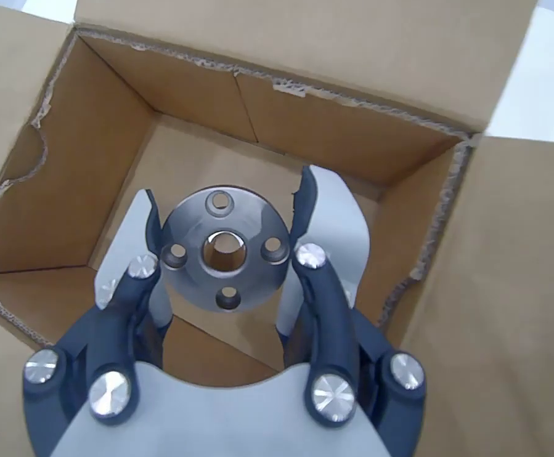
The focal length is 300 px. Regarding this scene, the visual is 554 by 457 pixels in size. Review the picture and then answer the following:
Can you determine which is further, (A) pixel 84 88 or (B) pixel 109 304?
(A) pixel 84 88

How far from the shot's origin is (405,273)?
0.18 metres

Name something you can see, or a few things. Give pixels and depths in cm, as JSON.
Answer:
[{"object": "round grey metal flange", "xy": [246, 222], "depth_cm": 11.3}]

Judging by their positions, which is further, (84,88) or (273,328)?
(273,328)

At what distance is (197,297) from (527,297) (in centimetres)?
14.5

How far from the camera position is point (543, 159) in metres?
0.15

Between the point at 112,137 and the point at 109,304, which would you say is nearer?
the point at 109,304

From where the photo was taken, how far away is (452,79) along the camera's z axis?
6.35 inches

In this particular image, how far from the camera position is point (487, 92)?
0.525 ft

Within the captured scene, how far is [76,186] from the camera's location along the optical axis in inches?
10.67

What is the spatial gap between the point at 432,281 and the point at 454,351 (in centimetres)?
3.4

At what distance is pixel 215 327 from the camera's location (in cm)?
32.6

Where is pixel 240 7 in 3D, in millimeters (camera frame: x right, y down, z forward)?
(-23, -141, 170)

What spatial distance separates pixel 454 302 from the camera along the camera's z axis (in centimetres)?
15.7

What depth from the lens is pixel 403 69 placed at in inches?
6.45

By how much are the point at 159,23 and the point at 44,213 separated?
0.20 metres

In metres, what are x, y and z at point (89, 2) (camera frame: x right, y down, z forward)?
(-0.147, -0.178, 0.188)

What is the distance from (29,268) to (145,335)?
271mm
